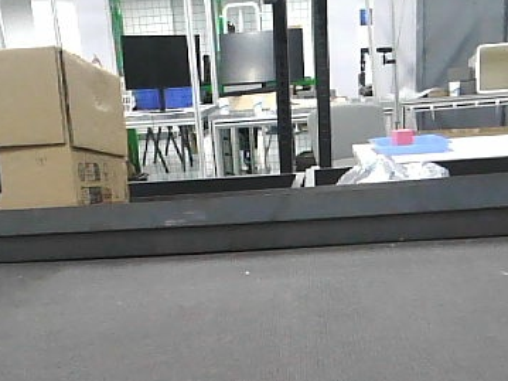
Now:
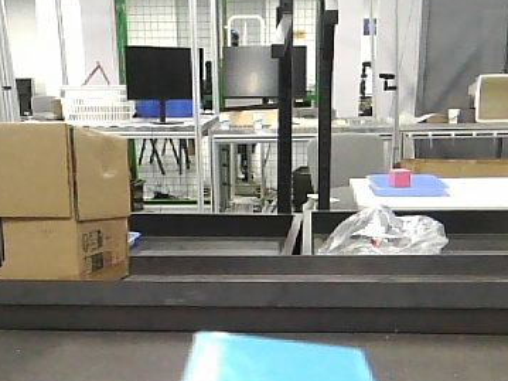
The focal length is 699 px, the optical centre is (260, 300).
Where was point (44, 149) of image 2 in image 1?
[35, 74]
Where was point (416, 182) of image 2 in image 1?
[419, 140]
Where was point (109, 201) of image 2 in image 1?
[104, 136]
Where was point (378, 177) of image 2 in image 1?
[380, 140]
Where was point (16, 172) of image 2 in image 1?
[8, 99]
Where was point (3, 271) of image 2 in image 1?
[1, 203]
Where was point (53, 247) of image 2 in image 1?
[49, 175]
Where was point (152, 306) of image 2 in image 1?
[152, 229]
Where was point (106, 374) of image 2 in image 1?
[108, 288]
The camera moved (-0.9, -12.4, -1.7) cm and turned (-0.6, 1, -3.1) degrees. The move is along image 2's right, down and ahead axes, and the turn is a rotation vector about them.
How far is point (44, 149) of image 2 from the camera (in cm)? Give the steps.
In image 1: (35, 74)
Lens distortion: small
With the camera's turn undone = (35, 74) rotated by (0.6, -1, 3.1) degrees = (34, 52)
Parallax in y = 52 - 149 = -97 px
Pixels from centre = 52 - 300 = -248 px
Depth = (focal length × move down - pixels from centre × move ahead) / parallax = (699 × (-12.4) - (-248) × (-1.7)) / (-97) = (-8667.6 - 421.6) / (-97) = -9089.2 / (-97) = 93.7 cm
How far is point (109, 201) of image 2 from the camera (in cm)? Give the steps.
In image 1: (104, 136)
Lens distortion: small
With the camera's turn undone = (104, 136) rotated by (0.6, -1, 3.1) degrees = (100, 119)
Parallax in y = 119 - 201 = -82 px
Pixels from centre = 119 - 300 = -181 px
Depth = (focal length × move down - pixels from centre × move ahead) / parallax = (699 × (-12.4) - (-181) × (-1.7)) / (-82) = (-8667.6 - 307.7) / (-82) = -8975.3 / (-82) = 109.5 cm
